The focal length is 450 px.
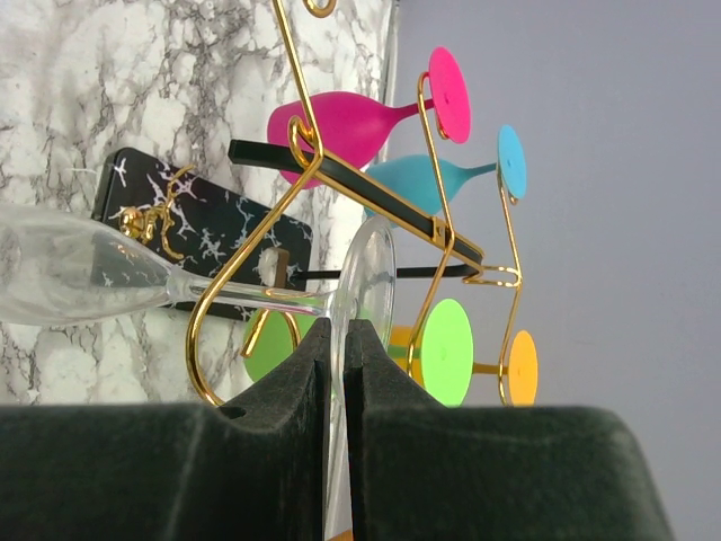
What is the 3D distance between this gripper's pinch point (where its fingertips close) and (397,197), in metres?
0.15

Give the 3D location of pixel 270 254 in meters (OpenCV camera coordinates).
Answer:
(-0.112, -0.022, 0.541)

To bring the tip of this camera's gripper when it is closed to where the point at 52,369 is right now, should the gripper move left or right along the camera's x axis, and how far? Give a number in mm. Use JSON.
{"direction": "left", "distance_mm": 253}

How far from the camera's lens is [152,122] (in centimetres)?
44.2

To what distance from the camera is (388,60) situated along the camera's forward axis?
0.80 metres

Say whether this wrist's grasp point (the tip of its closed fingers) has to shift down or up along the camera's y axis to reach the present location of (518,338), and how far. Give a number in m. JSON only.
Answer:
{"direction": "down", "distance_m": 0.042}

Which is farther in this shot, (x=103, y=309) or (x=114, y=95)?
(x=114, y=95)

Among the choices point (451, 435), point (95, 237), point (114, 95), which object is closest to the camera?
point (451, 435)

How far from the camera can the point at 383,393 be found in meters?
0.09

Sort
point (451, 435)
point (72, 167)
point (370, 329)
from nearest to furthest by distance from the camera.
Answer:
1. point (451, 435)
2. point (370, 329)
3. point (72, 167)

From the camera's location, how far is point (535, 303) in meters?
0.57

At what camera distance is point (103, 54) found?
1.331ft

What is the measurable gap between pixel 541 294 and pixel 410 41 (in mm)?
537

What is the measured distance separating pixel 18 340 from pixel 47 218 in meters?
0.24

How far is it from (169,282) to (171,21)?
0.41m

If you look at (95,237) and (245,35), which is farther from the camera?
(245,35)

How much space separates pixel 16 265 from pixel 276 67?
0.49m

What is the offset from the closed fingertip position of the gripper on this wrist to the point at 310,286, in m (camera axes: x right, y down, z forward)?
(-0.066, 0.002, 0.468)

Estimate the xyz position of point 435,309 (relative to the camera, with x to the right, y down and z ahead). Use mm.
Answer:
(48, 24, 292)

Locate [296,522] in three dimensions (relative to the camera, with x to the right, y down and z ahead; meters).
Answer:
(-0.010, 0.039, 0.068)

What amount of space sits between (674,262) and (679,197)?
77mm

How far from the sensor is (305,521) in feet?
0.24

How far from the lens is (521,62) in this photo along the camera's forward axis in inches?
26.57

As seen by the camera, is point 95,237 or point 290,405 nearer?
point 290,405

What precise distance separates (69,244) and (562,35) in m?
0.71

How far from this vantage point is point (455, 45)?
756 mm

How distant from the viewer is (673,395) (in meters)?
0.47
